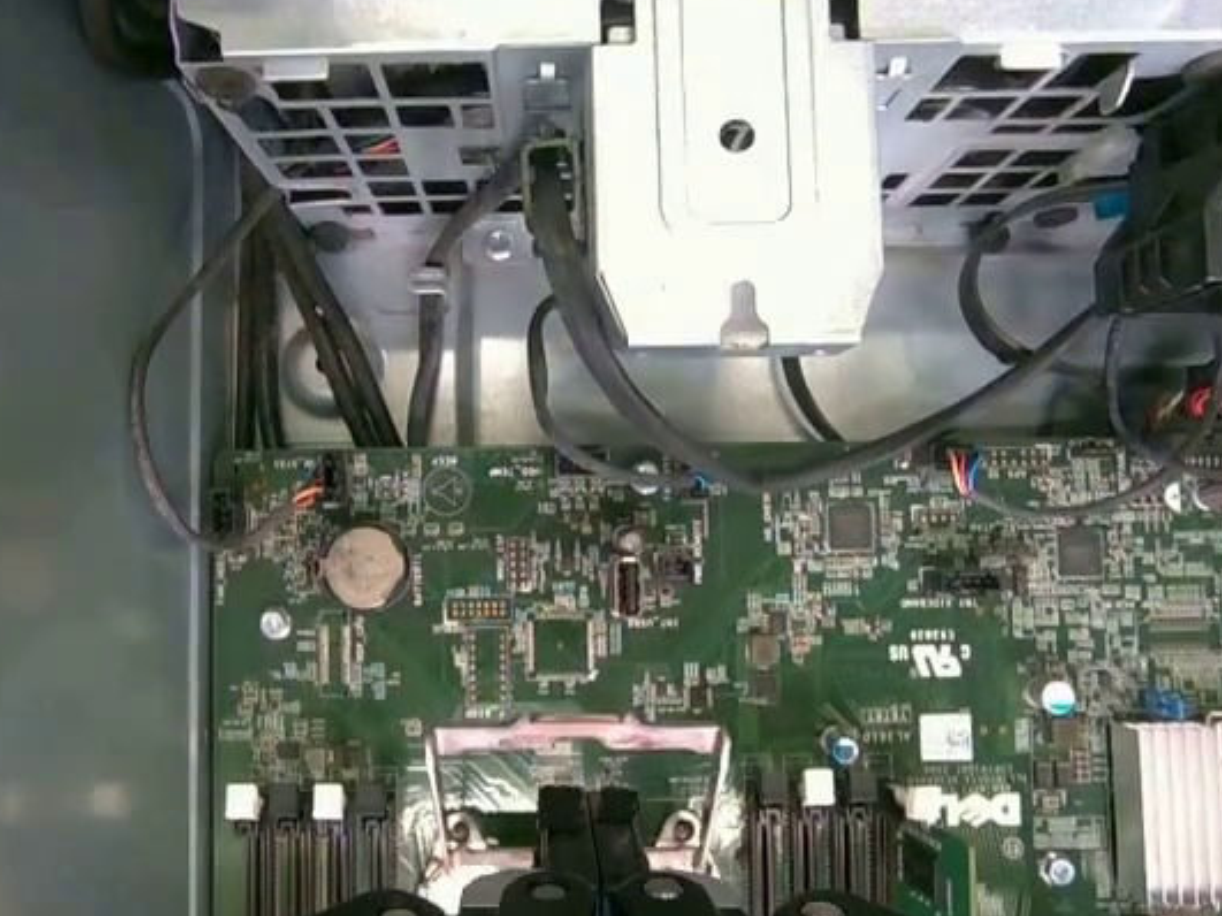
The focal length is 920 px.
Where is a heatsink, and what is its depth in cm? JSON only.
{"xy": [1190, 806], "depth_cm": 21.6}
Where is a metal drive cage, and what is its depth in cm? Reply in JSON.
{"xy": [735, 118], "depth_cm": 15.4}
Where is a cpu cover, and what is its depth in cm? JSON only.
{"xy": [583, 751], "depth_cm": 22.4}
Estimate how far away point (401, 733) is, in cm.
22.9
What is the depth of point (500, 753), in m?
0.221
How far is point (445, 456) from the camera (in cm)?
23.4
